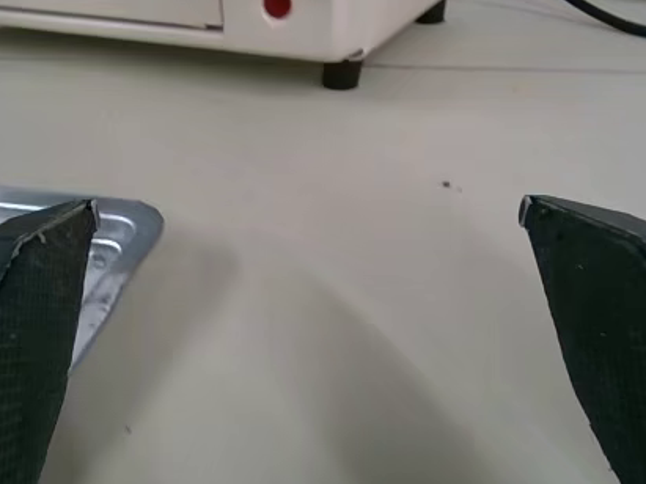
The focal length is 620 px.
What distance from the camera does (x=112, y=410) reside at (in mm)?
130

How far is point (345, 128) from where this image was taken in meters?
0.252

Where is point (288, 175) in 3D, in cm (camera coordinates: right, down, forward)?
(-1.3, -2.4, 21.9)

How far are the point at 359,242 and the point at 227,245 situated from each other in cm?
3.8

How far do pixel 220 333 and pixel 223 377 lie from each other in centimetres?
1.4

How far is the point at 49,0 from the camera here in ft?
0.984

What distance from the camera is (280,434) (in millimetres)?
125

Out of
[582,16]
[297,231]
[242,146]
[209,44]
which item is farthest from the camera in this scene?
[582,16]

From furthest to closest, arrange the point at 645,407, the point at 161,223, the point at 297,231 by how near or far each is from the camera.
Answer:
the point at 297,231 → the point at 161,223 → the point at 645,407

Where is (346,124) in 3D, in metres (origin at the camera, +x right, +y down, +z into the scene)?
(0.010, -0.049, 0.255)

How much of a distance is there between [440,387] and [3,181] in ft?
0.559

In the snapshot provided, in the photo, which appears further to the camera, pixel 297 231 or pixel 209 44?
pixel 209 44

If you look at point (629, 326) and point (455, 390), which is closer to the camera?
point (629, 326)

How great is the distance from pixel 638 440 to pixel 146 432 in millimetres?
89

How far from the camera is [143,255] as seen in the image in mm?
152

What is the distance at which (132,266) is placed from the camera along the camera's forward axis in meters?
0.149

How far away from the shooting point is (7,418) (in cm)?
6.6

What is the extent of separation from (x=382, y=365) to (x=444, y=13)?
309 millimetres

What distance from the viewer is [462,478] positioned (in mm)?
117

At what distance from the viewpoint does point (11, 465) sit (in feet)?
0.220

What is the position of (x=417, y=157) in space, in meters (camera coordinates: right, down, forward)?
(0.034, -0.031, 0.227)

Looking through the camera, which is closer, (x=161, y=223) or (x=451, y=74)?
(x=161, y=223)
